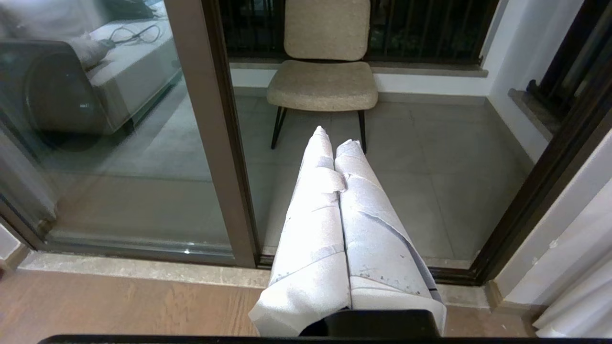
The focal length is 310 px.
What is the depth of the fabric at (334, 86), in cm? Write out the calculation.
True size ~ 61.6 cm
Opposite edges: (269, 85), (376, 87)
Apparent size = sqrt((376 - 269)**2 + (87 - 85)**2) = 107 px
Depth = focal length * true size / apparent size = 310 * 61.6 / 107 = 178.5 cm
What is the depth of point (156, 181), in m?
1.061
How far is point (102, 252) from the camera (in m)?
1.355
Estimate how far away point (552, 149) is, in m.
0.818
